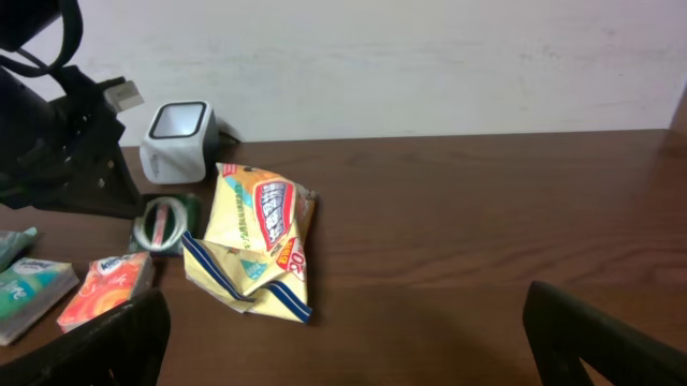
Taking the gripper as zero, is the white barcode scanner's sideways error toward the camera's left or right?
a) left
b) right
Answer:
a
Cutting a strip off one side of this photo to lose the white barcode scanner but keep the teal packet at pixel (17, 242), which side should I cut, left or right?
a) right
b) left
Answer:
a
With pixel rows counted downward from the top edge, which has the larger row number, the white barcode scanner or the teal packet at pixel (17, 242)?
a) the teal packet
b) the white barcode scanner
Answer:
a
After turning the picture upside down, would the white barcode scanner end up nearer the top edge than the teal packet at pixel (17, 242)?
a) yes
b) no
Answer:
b
